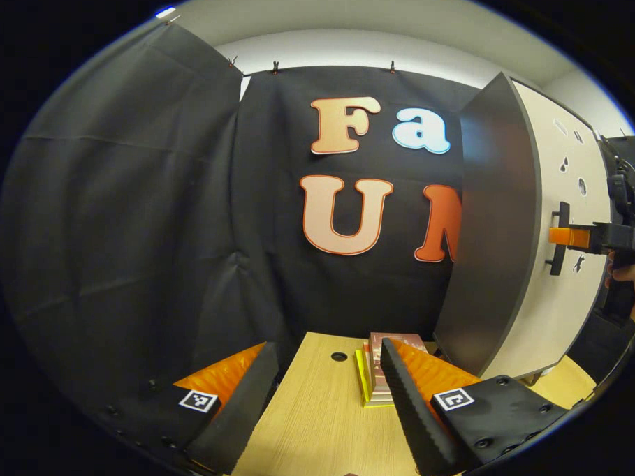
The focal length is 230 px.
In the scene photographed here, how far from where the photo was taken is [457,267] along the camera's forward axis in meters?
0.560

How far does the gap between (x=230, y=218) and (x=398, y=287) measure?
687 millimetres

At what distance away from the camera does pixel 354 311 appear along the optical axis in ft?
2.673

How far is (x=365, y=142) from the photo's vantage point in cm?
76.2

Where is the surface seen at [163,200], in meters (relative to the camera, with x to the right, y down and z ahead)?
(-0.431, -0.121, 0.508)

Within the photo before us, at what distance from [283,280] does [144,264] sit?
54.9 centimetres

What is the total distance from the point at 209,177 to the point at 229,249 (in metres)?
0.306

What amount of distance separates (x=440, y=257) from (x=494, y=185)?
1.291 ft

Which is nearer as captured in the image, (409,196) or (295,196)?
(409,196)

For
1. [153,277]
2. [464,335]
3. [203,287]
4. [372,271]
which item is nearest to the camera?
[464,335]

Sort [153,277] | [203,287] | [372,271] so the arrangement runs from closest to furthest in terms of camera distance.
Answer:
1. [153,277]
2. [203,287]
3. [372,271]

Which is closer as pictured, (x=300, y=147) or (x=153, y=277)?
(x=153, y=277)

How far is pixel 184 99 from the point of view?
49.5 centimetres

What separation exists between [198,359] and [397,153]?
3.701 feet

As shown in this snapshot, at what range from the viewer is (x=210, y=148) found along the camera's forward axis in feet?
2.212

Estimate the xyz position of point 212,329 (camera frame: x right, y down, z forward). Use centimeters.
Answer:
(-38.6, 37.2, 68.8)

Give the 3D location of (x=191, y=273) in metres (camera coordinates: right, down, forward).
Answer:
(-0.407, 0.125, 0.628)

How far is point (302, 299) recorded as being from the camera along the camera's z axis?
0.871 m

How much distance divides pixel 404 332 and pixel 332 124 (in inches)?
38.65

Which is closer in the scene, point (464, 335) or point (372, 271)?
point (464, 335)

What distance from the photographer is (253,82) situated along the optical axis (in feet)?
2.598

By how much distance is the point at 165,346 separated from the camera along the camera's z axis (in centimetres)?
49.0

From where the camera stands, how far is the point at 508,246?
0.323 m
